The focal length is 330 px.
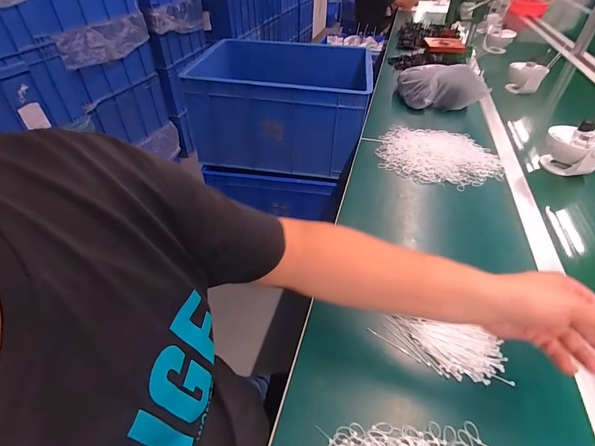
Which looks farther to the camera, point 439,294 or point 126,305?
point 439,294

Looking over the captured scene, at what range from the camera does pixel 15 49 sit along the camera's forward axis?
1033mm

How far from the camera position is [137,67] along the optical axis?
1607mm

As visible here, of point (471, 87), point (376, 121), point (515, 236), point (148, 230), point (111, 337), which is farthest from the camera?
point (376, 121)

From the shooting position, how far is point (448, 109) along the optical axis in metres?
1.030

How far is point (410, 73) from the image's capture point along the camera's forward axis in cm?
110.2

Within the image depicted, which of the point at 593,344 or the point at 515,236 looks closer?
the point at 593,344

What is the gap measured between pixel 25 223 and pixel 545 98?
2.032 meters

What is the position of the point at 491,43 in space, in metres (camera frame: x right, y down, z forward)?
(0.919, -0.851, 1.549)

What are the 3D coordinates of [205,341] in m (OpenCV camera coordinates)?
(-0.083, 0.108, 0.296)

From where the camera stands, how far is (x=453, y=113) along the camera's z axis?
1032 millimetres

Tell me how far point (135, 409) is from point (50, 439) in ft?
0.172

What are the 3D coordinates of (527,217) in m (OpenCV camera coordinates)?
(0.560, -0.013, 0.796)

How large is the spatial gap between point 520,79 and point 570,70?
673 millimetres

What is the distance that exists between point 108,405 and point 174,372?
6.0cm

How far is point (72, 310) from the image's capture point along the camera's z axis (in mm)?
185

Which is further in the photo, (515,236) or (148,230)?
(515,236)

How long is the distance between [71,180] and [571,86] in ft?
6.539

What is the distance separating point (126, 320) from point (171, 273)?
4.9 centimetres

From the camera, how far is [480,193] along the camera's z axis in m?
0.700

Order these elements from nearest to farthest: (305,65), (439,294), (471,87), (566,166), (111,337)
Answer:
(111,337)
(439,294)
(566,166)
(471,87)
(305,65)

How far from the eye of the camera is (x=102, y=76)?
55.41 inches

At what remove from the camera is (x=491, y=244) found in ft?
1.885
